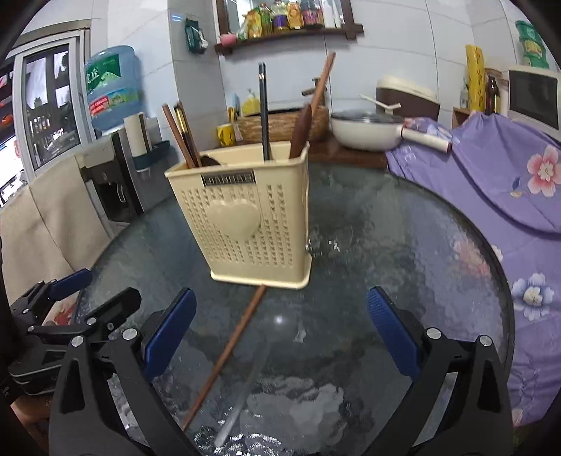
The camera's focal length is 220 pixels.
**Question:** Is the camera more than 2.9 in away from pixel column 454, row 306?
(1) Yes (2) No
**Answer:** (1) Yes

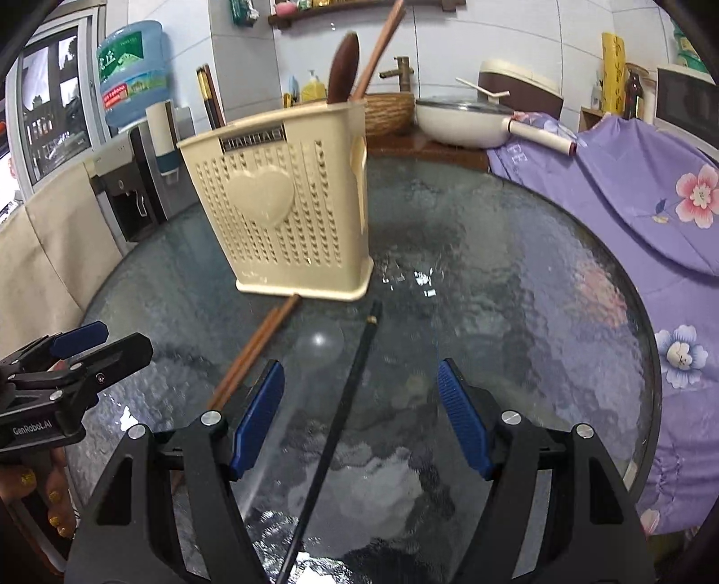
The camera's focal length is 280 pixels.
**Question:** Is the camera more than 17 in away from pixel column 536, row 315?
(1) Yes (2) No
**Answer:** (2) No

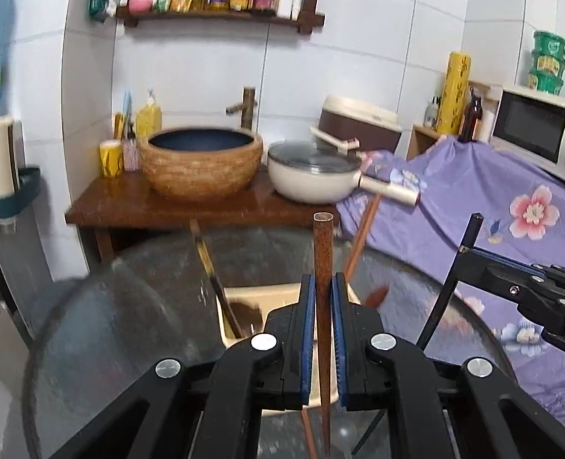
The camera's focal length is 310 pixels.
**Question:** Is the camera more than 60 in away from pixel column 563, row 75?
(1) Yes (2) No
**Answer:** (2) No

